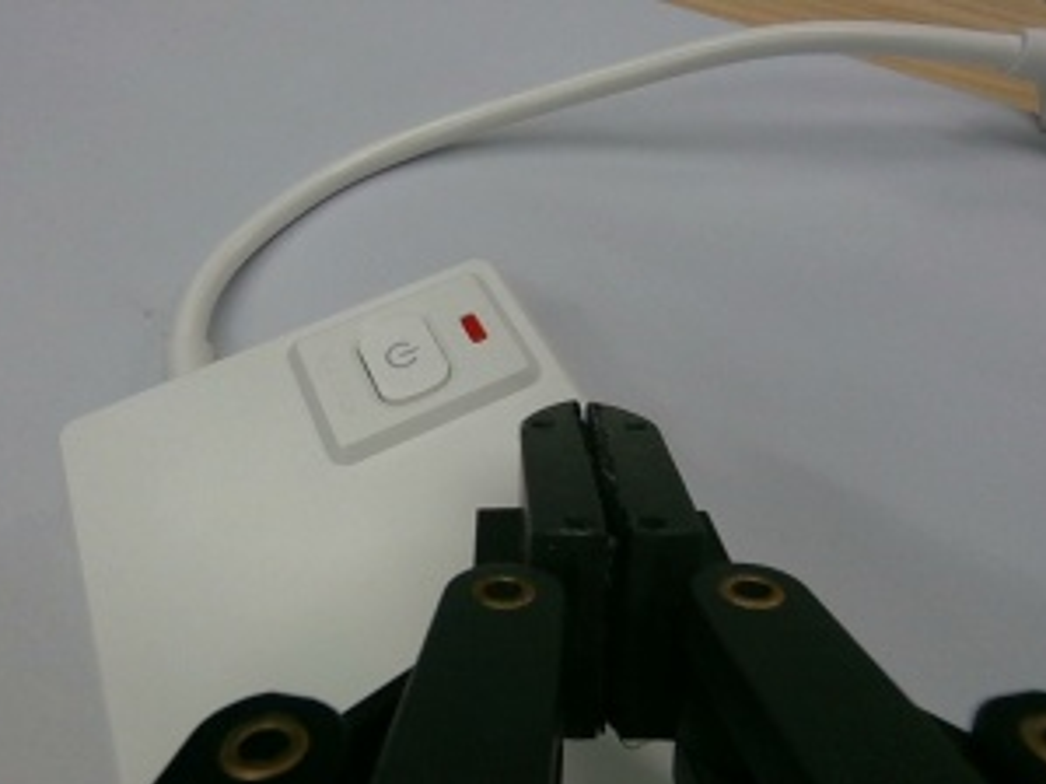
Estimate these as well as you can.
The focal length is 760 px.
What width must the gripper clear to close on the power button? In inches, please. Answer: About 0.5 inches, judging by the image.
Give the depth of the power strip relative to the camera. In inches, please. Answer: About 4.8 inches.
Report the point-to-point distance between the power strip @ [285, 481] and the power button @ [407, 362]. In inches, please. Answer: Estimated: 1.1 inches.
What's the depth to the power button? In inches, please. Answer: About 5.2 inches.
